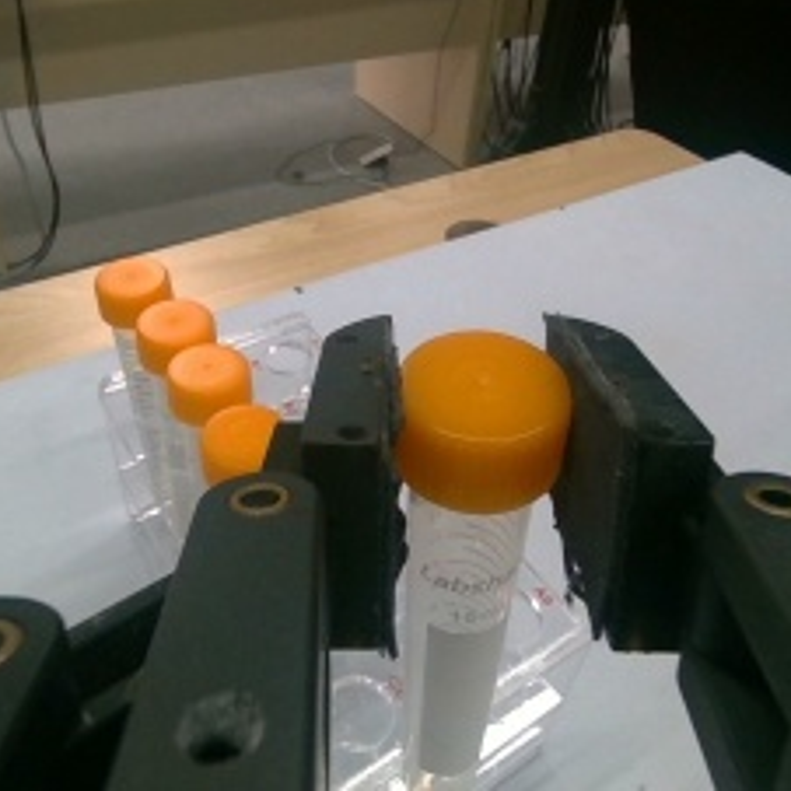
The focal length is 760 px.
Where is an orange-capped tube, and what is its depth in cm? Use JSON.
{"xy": [239, 428], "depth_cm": 17.3}
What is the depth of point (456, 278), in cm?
43.9
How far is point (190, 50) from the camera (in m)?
1.46
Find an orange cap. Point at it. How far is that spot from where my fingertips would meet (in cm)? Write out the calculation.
Where the fingertips would meet: pixel (455, 421), depth ≈ 11.4 cm
Orange cap: pixel (131, 281), depth ≈ 21.4 cm
Forward = object depth − fingertip depth = 21.4 − 11.4 = 10.0 cm
Right of the fingertips ≈ -8.3 cm
Down from the fingertips ≈ -3.3 cm
Total distance = √(forward² + right² + down²) = √(10.0² + (-8.3)² + (-3.3)²) = 13.4 cm
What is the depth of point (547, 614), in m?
0.20
